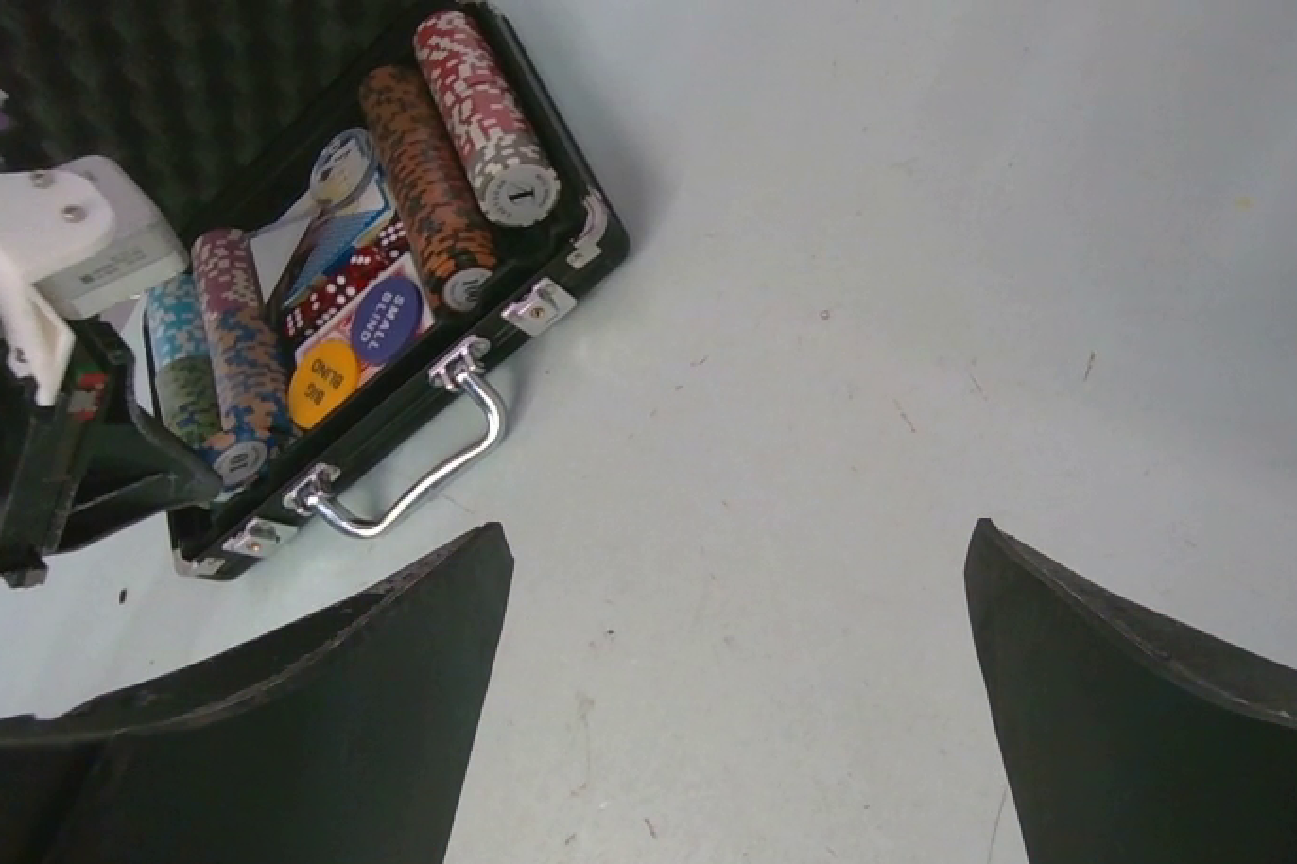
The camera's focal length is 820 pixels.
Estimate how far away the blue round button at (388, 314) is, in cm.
41.9
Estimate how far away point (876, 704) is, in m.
0.285
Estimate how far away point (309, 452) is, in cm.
40.0
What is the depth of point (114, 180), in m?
0.264
